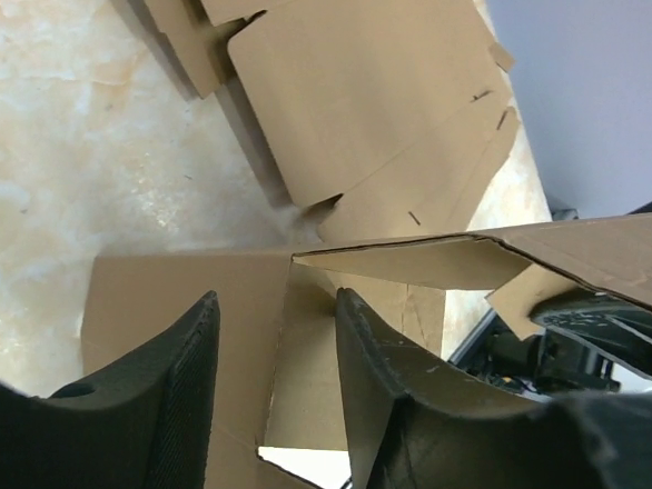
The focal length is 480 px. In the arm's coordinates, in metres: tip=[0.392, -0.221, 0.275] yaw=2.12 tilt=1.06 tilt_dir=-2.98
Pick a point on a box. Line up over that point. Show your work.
Box: at (362, 51)
Spot straight below the gripper: (95, 283)
Error right in the picture ≈ 0.250 m
Error up in the picture ≈ 0.235 m
Picture right, in the arm's axes = (cos(yaw), sin(yaw)) = (cos(2.12), sin(2.12)) = (-0.522, 0.853)
Picture up, in the arm's axes = (-sin(yaw), cos(yaw)) = (-0.853, -0.522)
Move = error right * picture right + error up * picture up = 0.250 * (-0.522, 0.853) + 0.235 * (-0.853, -0.522) = (-0.331, 0.091) m
Goal = tip + move = (0.392, -0.221) + (-0.331, 0.091) = (0.061, -0.130) m
Length of the move = sqrt((-0.331)^2 + 0.091^2) = 0.343 m
Lined up before the move (within 0.02 m)? 0.343 >= 0.02, so no
